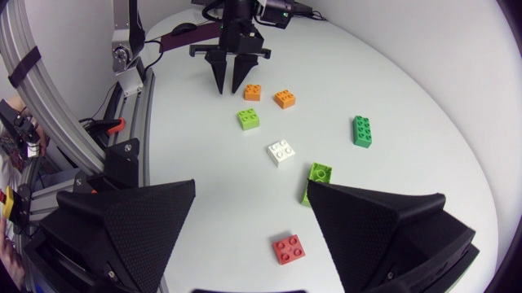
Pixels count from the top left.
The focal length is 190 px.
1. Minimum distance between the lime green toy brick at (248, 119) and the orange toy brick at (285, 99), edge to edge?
2.4 inches.
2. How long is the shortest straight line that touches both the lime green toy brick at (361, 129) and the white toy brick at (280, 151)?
4.9 inches.
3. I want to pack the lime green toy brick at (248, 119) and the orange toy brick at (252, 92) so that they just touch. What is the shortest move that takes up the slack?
2.0 inches.
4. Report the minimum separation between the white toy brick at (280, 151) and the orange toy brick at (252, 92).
4.9 inches.
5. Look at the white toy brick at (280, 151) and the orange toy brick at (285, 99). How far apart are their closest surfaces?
3.7 inches.
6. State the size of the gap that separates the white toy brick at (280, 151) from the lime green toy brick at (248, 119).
2.2 inches.
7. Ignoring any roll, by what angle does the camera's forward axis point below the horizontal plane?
54 degrees.
